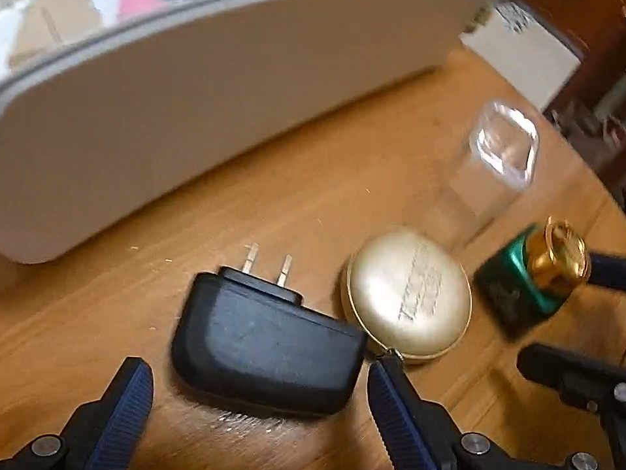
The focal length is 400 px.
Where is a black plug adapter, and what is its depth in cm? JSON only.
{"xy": [266, 344], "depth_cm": 11.4}
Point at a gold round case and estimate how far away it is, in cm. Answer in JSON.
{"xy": [410, 295], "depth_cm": 13.4}
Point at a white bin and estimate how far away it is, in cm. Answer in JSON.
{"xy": [151, 99], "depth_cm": 10.2}
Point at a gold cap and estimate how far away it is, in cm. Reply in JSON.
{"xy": [534, 276], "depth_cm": 13.2}
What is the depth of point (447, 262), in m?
0.143
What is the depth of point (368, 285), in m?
0.135
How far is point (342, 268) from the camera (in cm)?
15.5
